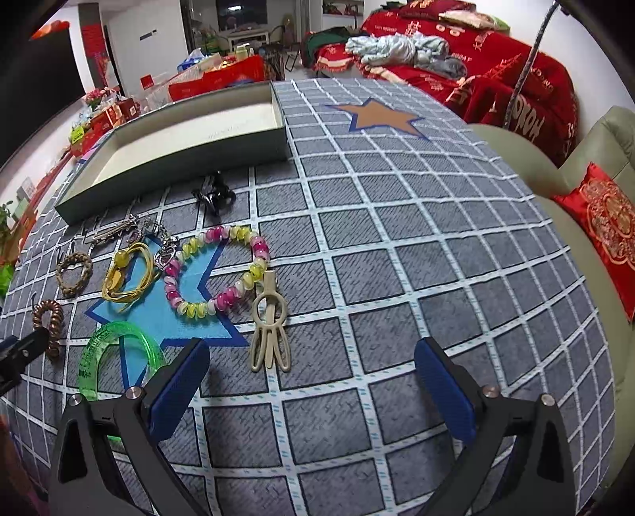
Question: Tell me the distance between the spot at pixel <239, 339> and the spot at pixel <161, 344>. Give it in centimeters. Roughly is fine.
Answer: 5 cm

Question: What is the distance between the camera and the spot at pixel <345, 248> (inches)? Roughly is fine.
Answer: 6 in

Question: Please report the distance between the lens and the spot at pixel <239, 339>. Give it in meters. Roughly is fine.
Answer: 0.12 m

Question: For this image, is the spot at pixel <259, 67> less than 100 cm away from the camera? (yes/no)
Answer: yes

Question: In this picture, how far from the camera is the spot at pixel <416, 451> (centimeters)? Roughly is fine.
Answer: 9 cm

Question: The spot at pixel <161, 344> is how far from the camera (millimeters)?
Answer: 121 mm

